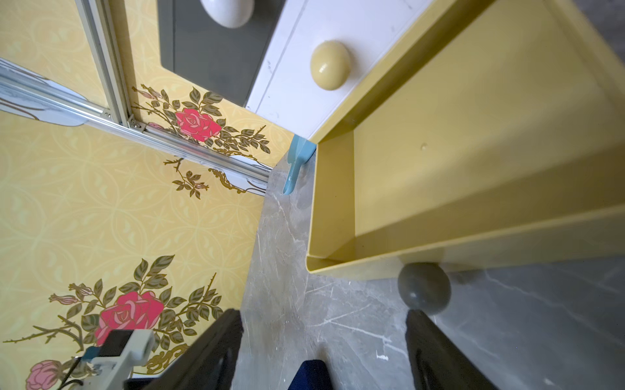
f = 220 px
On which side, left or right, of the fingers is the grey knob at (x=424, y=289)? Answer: That's right.
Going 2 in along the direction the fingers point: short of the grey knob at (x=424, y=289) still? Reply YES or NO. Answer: NO
